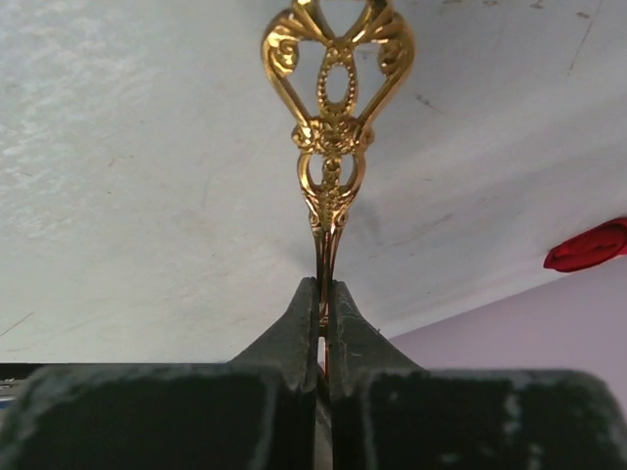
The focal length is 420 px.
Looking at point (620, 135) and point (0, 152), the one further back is point (620, 135).
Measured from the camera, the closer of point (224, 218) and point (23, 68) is point (23, 68).
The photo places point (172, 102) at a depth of 10.1 centimeters.
